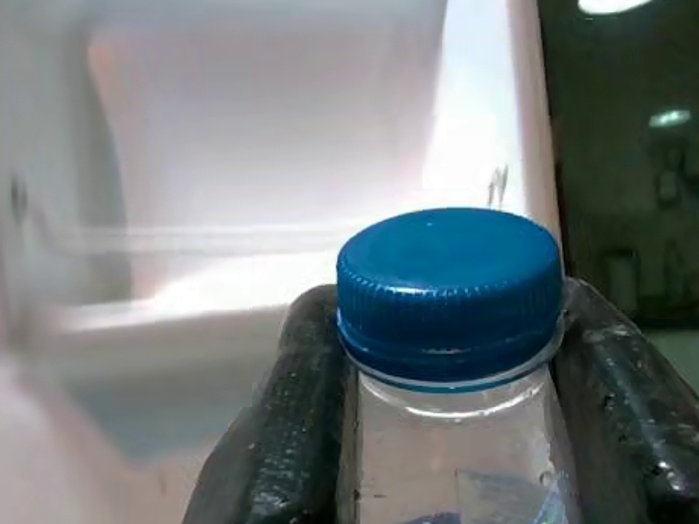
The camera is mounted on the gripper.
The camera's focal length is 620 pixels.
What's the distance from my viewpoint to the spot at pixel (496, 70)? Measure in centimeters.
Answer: Roughly 23.4 cm.
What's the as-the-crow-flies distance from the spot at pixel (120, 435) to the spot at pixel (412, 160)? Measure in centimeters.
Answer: 16.2 cm
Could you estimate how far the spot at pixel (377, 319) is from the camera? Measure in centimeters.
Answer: The depth is 7.1 cm.
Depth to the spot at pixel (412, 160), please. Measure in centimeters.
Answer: Its depth is about 27.0 cm.
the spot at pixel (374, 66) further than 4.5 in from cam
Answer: yes
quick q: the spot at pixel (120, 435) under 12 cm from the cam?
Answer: no
